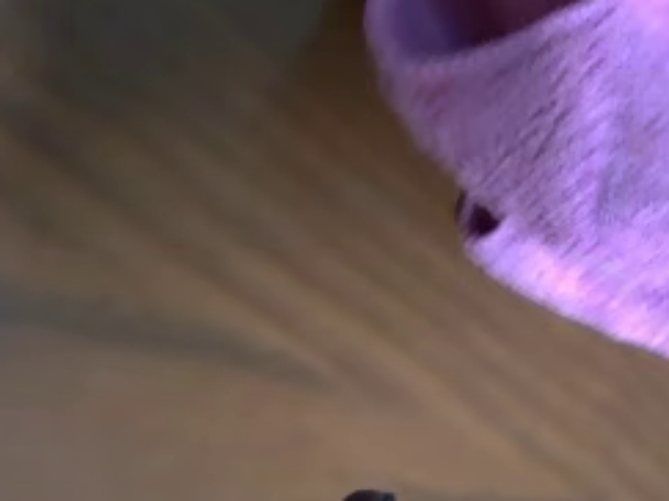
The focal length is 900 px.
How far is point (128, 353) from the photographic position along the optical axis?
0.569 feet

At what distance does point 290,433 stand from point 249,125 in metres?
0.065

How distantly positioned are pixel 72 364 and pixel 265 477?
48 mm

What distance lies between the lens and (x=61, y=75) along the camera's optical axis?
6.16 inches

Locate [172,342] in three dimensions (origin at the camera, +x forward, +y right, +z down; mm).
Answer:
(177, -29, 17)

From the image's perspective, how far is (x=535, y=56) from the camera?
0.152 meters

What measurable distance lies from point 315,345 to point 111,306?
4.3 centimetres

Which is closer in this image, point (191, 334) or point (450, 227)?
point (191, 334)

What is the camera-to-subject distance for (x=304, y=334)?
7.53 inches

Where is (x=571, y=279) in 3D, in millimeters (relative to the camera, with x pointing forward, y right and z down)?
(191, 51, 6)

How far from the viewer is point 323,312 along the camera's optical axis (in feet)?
0.631

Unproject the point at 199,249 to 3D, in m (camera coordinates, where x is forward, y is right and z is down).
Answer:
(0.175, -0.024, 0.000)

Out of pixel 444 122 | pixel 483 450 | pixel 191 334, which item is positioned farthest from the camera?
pixel 483 450

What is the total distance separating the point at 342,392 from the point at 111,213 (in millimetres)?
64

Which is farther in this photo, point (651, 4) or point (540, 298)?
point (540, 298)

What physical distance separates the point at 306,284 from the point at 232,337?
1.8cm

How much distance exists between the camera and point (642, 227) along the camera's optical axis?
171mm

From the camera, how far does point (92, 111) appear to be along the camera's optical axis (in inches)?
6.29

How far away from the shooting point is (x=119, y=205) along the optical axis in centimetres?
16.6

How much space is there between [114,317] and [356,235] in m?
0.050

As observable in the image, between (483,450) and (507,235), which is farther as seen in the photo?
(483,450)

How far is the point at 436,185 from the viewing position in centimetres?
19.9

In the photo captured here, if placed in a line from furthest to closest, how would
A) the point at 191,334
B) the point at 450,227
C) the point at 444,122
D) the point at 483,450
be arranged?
the point at 483,450 → the point at 450,227 → the point at 191,334 → the point at 444,122
